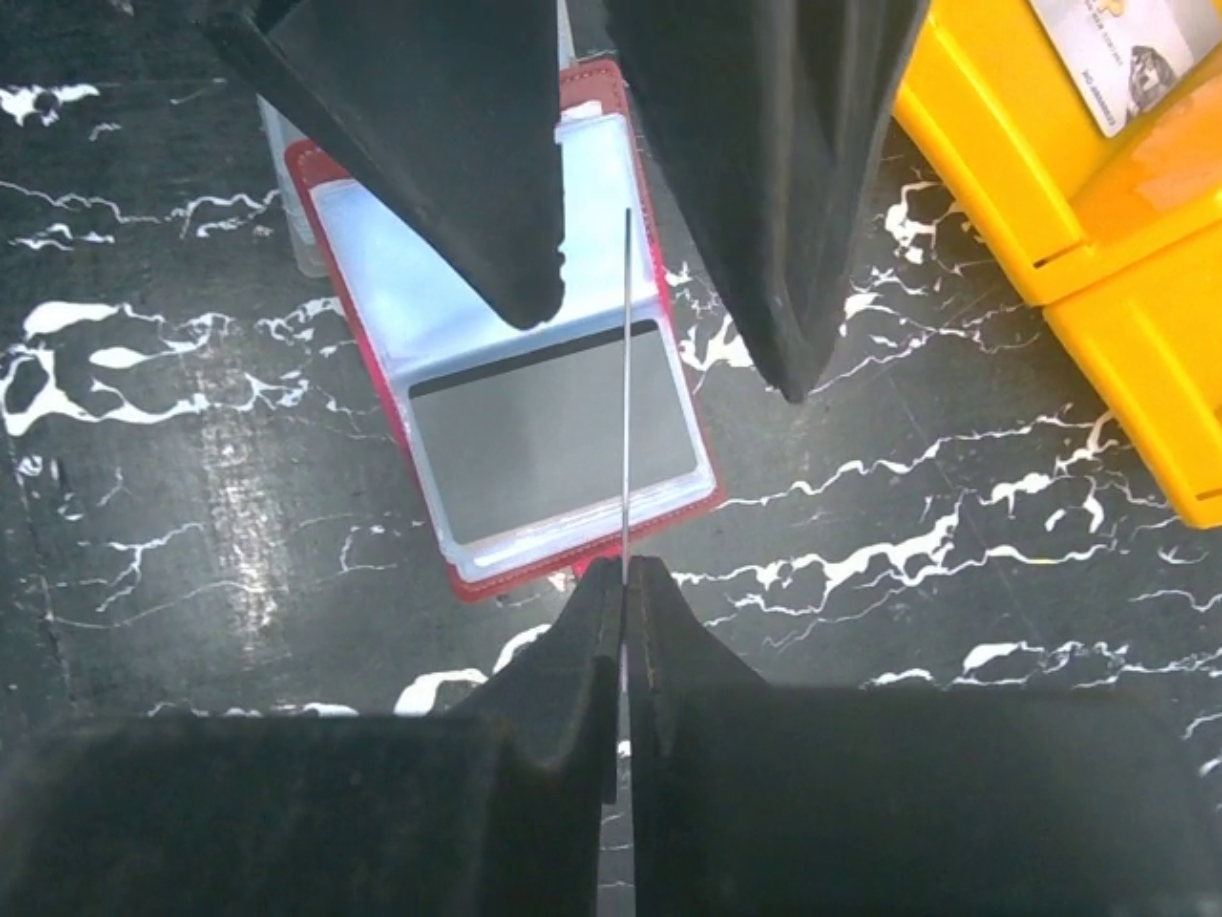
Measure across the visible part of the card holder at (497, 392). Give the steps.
True size ≈ 10.0 cm
Edge pixels: (373, 374), (666, 294)
Apparent size = sqrt((666 - 373)^2 + (374 - 294)^2) = 304 px
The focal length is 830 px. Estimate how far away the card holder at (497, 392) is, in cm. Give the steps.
Distance = focal length * true size / apparent size = 830 * 10.0 / 304 = 27.3 cm
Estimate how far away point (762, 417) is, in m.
0.314
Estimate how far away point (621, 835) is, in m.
0.078
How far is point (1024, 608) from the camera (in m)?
0.352
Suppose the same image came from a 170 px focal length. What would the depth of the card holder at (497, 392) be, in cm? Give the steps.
Distance = focal length * true size / apparent size = 170 * 10.0 / 304 = 5.6 cm
